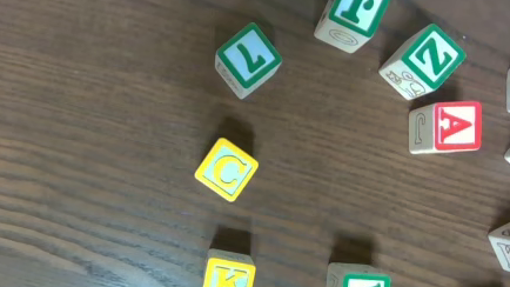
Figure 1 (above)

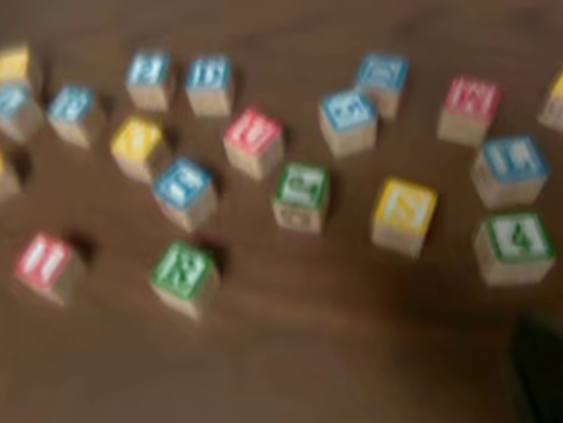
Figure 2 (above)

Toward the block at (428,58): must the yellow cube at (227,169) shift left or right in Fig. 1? right
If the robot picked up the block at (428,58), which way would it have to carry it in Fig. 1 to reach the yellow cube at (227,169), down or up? down
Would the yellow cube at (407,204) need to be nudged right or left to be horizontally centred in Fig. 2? left
